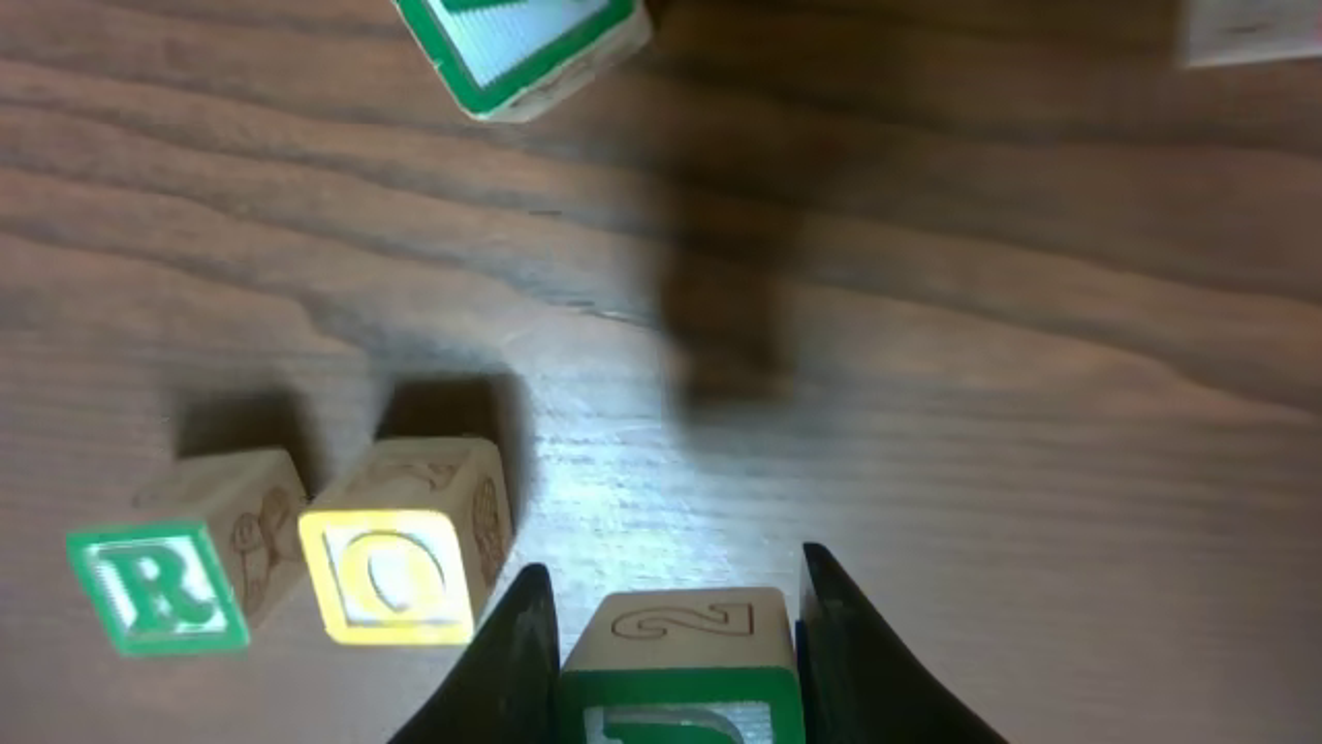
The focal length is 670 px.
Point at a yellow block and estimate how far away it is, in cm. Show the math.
Position in the image: (383, 550)
Edge pixels: (312, 577), (463, 577)
Span in the image = 463 - 312 = 151 px
Physical span ≈ 2.9 cm
Distance from the camera = focal length · physical span / span in the image = 670 · 2.9 / 151 = 12.9 cm
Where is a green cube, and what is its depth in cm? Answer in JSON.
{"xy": [517, 50], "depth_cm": 9.3}
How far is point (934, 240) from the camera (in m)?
0.128
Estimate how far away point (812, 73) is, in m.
0.119
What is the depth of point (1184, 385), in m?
0.134
